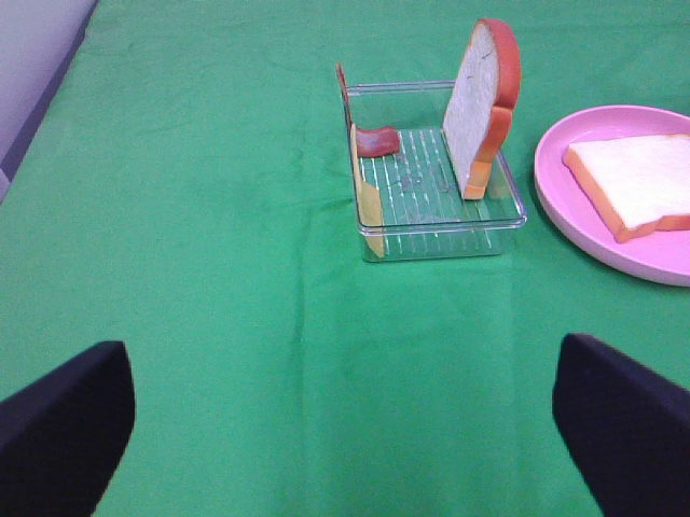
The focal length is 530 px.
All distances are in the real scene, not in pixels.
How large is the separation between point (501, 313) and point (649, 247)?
0.475 ft

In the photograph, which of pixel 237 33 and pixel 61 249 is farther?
pixel 237 33

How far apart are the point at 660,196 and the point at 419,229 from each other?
0.706 feet

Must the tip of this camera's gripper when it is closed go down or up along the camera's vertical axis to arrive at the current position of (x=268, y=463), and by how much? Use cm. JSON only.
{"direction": "down", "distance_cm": 11.5}

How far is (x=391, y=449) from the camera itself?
34.8 cm

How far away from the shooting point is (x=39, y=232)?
1.528 ft

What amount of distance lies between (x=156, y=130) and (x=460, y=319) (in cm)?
36.2

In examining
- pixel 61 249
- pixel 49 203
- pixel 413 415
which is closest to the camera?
pixel 413 415

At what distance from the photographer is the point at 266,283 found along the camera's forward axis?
0.431 metres

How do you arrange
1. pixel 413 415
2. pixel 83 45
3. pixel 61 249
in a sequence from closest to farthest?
pixel 413 415 < pixel 61 249 < pixel 83 45

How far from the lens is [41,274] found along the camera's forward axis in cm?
43.7

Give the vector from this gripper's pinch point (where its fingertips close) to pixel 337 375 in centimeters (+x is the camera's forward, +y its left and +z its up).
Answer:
(26.0, 0.3, -6.9)

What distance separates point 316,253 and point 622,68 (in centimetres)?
44.9

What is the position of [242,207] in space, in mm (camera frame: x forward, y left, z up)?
(486, 92, 25)

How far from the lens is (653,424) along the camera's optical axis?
0.088 meters

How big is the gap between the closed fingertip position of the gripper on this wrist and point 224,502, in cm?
25.5

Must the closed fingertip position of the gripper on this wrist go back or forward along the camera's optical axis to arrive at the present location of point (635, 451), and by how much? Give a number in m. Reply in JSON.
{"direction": "back", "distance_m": 0.027}

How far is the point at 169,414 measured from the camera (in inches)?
14.26

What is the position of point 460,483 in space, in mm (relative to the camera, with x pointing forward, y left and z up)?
(335, -74, -155)

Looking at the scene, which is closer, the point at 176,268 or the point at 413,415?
the point at 413,415

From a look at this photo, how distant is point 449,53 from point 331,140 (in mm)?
216

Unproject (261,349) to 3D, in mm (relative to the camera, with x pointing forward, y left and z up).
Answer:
(394, 60, -85)

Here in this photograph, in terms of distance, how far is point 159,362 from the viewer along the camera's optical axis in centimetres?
38.7

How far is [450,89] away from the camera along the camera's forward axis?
532 millimetres

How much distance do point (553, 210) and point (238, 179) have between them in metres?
0.286

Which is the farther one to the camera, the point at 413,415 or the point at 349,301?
the point at 349,301

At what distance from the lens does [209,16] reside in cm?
70.5
